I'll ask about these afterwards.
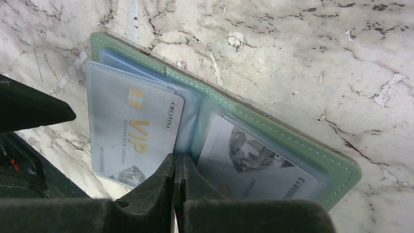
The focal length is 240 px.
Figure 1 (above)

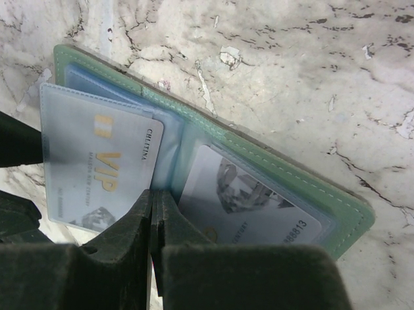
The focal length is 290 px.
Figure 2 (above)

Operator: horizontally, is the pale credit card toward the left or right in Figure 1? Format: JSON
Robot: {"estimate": "left"}
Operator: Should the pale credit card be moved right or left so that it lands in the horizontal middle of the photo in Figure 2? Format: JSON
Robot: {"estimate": "right"}
